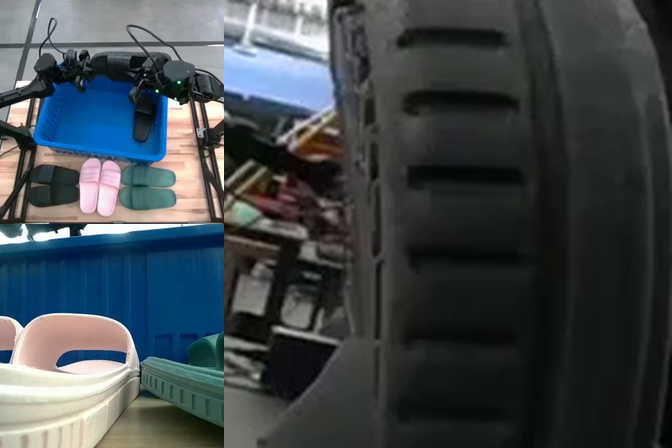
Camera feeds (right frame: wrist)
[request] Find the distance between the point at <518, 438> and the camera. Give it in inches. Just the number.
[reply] 2.6
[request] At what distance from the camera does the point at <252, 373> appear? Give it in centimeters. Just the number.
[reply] 124.7
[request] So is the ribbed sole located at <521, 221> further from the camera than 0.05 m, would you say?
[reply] Yes.
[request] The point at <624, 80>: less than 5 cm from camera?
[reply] No.
